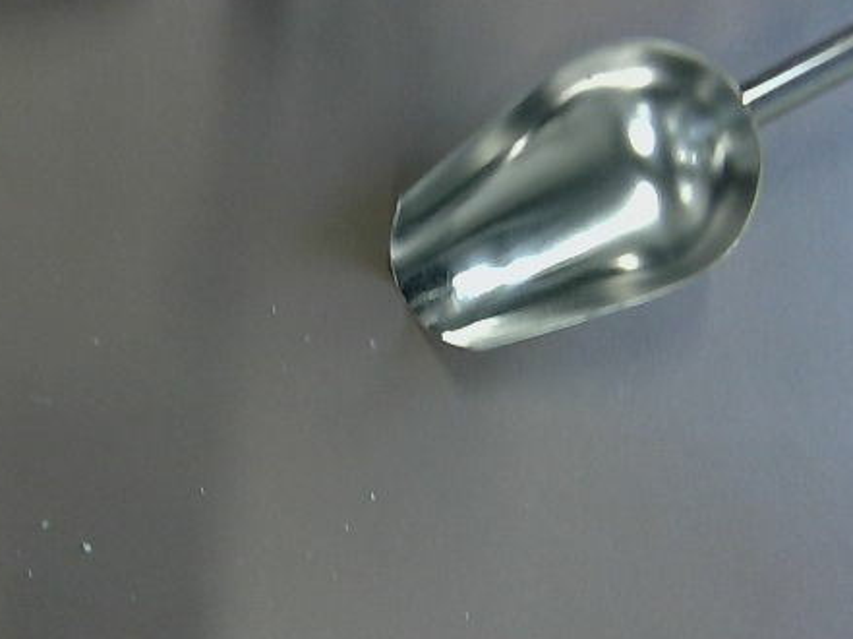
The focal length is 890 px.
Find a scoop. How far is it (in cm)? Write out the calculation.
Location: (610, 186)
Edges: (606, 47), (742, 228)
Size in the image = sqrt((742 - 606)^2 + (228 - 47)^2) = 226 px
Real size: about 8.9 cm
Depth = focal length * real size / size in the image = 890 * 8.9 / 226 = 35.0 cm
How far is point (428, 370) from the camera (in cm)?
37.7
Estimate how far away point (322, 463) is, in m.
0.37
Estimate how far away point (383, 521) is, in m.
0.37
